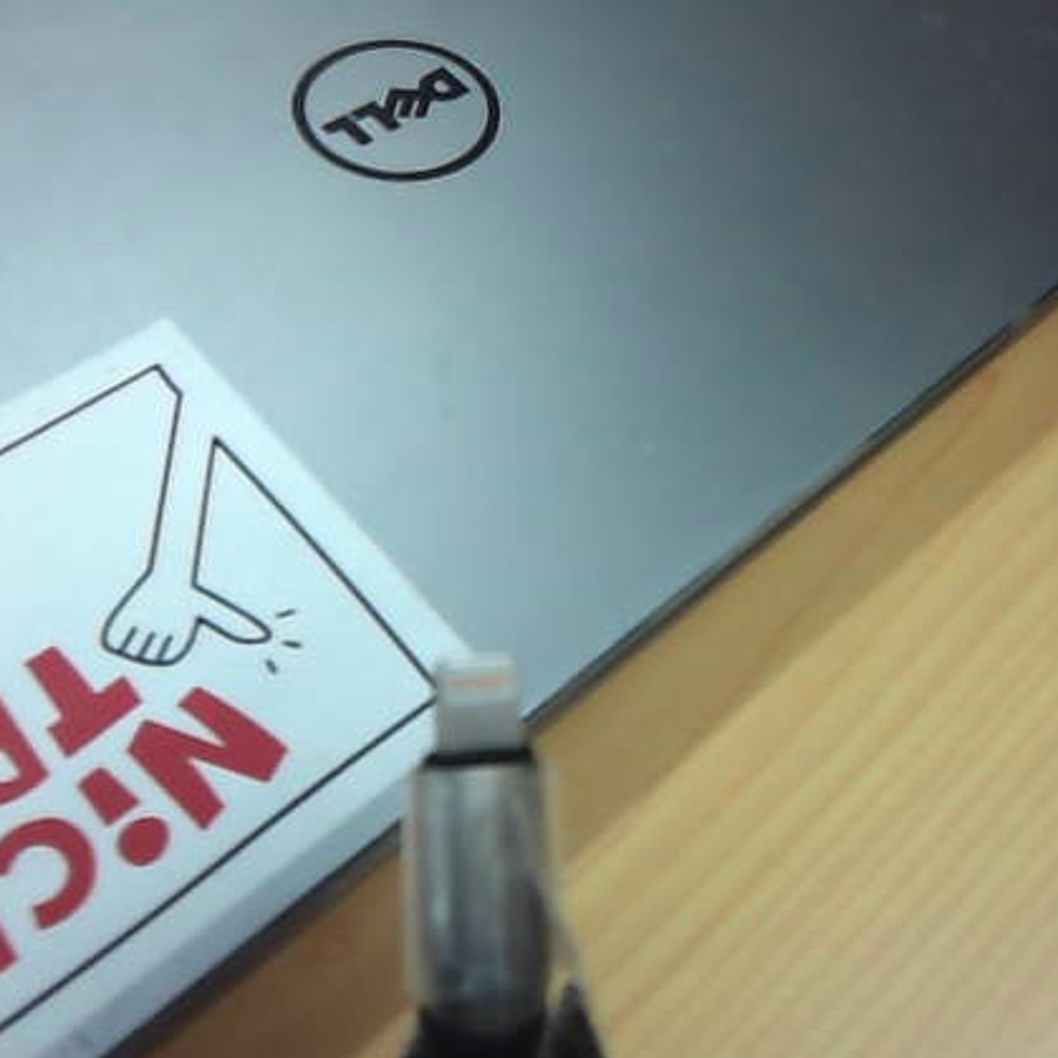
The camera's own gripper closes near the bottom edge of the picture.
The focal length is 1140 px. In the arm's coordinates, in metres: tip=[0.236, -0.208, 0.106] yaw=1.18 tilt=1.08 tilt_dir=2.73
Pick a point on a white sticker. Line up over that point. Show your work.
White sticker: pixel (112, 667)
Where the gripper would land: (507, 1028)
Error right in the picture ~ -0.063 m
Error up in the picture ~ 0.057 m
Picture right, in the arm's axes = (cos(yaw), sin(yaw)) = (cos(1.18), sin(1.18)) = (0.381, 0.925)
Picture up, in the arm's axes = (-sin(yaw), cos(yaw)) = (-0.925, 0.381)
Move = error right * picture right + error up * picture up = -0.063 * (0.381, 0.925) + 0.057 * (-0.925, 0.381) = (-0.077, -0.037) m
Goal = tip + move = (0.236, -0.208) + (-0.077, -0.037) = (0.159, -0.245) m
Distance to move = sqrt((-0.077)**2 + (-0.037)**2) = 0.085 m
Lined up before moving (within 0.02 m)? 0.085 >= 0.02, so no
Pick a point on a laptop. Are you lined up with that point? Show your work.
Laptop: pixel (579, 261)
Where the gripper would land: (507, 1028)
Error right in the picture ~ 0.002 m
Error up in the picture ~ 0.146 m
Picture right, in the arm's axes = (cos(yaw), sin(yaw)) = (cos(1.18), sin(1.18)) = (0.381, 0.925)
Picture up, in the arm's axes = (-sin(yaw), cos(yaw)) = (-0.925, 0.381)
Move = error right * picture right + error up * picture up = 0.002 * (0.381, 0.925) + 0.146 * (-0.925, 0.381) = (-0.134, 0.057) m
Goal = tip + move = (0.236, -0.208) + (-0.134, 0.057) = (0.102, -0.151) m
Distance to move = sqrt((-0.134)**2 + 0.057**2) = 0.146 m
Lined up (within 0.02 m)? 0.146 >= 0.02, so no
